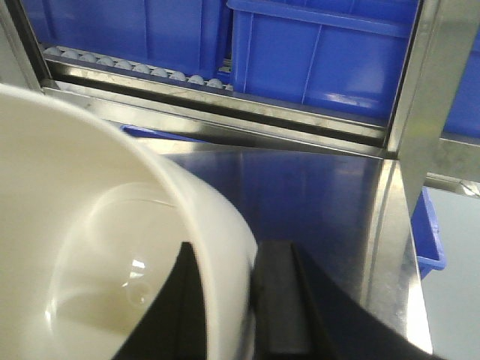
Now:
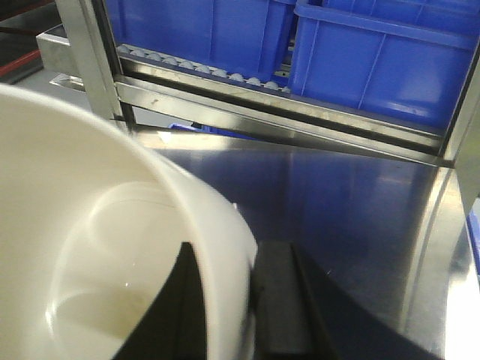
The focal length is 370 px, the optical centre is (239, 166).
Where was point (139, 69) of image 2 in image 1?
[69, 71]
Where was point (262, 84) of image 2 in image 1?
[205, 82]
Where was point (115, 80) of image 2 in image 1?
[42, 85]
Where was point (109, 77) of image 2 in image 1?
[34, 82]
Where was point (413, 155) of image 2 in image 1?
[359, 149]
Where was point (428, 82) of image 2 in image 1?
[368, 72]
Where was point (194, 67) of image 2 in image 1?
[132, 67]
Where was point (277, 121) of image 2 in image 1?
[221, 120]
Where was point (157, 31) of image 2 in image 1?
[88, 30]
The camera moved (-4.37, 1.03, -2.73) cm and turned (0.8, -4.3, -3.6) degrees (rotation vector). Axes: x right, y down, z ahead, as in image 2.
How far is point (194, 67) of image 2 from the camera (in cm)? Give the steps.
Match in image 1: (132, 67)
Lens distortion: small
Corrected for the turn = (132, 67) rotated by (-0.8, 4.3, 3.6) degrees = (168, 69)
Parallax in x = 168 - 194 = -26 px
Pixels from centre = 168 - 239 = -71 px
Depth = (focal length · move right - pixels from centre · move ahead) / parallax = (370 · (-4.37) - (-71) · (-2.73)) / (-26) = (-1616.9 - 193.83) / (-26) = -1810.73 / (-26) = 69.6 cm
